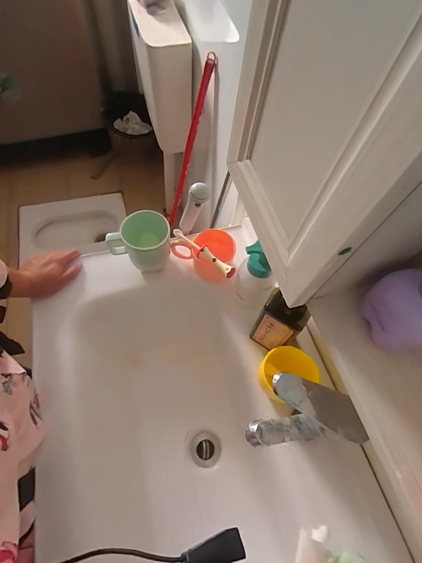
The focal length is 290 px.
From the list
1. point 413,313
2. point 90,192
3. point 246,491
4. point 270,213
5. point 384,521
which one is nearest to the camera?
point 413,313

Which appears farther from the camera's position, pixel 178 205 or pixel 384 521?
pixel 178 205

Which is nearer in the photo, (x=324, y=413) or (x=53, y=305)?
(x=324, y=413)

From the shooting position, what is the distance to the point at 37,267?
0.531 m

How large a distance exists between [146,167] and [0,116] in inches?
28.66

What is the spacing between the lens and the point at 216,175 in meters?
1.274

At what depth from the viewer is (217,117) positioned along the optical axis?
0.963 m

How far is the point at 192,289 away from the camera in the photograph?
0.596 meters

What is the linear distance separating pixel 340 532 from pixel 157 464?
1.075 ft

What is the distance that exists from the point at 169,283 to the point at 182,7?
95.3 cm

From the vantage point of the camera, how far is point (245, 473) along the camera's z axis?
553 millimetres

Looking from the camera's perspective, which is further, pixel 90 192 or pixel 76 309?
pixel 90 192

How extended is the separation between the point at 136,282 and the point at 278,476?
0.447m

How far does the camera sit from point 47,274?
20.91 inches

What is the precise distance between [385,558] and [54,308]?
25.36 inches

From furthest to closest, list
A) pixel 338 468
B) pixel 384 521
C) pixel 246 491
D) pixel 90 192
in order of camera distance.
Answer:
pixel 90 192, pixel 246 491, pixel 338 468, pixel 384 521

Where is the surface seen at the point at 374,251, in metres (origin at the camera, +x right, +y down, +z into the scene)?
(0.131, -0.024, 0.236)

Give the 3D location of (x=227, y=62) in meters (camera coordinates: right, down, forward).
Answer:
(0.048, -0.652, 0.874)

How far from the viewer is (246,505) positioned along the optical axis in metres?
0.525

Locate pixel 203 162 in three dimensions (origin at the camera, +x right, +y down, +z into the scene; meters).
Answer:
(-0.032, -0.495, 1.216)

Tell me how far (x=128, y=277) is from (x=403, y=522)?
1.892 ft

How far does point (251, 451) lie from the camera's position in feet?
1.865

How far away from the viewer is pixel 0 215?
5.668 ft
